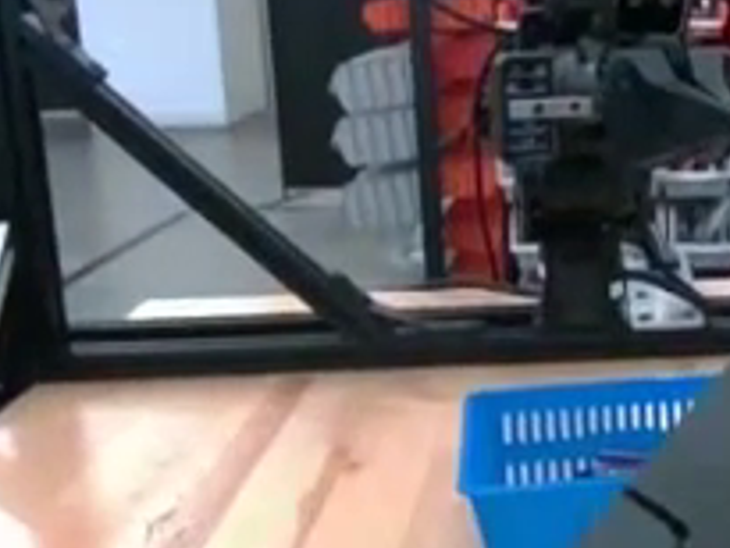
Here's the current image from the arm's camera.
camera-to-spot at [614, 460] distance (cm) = 56
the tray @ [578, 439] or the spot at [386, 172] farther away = spot at [386, 172]
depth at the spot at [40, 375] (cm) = 84
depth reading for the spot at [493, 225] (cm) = 262
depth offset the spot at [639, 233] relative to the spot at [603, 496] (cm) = 31
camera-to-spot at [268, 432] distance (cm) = 71
